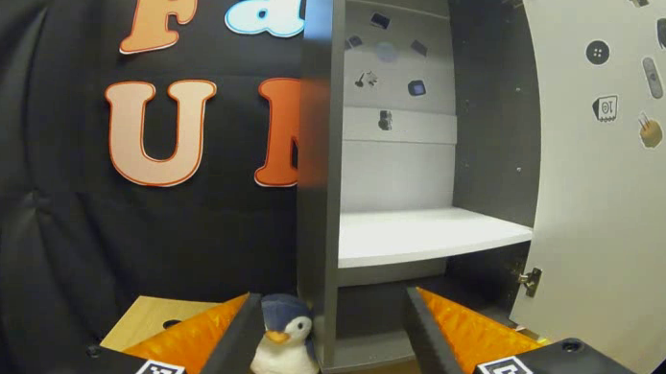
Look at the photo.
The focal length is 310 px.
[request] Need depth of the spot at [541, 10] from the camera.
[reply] 35.3 centimeters.
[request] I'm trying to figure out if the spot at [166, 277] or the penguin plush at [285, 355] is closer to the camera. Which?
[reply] The penguin plush at [285, 355].
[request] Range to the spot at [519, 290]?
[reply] 45.5 centimeters.
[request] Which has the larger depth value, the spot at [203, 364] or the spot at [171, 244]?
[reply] The spot at [171, 244].
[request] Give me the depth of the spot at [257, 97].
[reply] 71.7 centimeters.
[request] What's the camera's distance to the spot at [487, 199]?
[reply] 59.5 centimeters.
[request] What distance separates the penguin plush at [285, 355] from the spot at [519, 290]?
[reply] 42.8 centimeters.
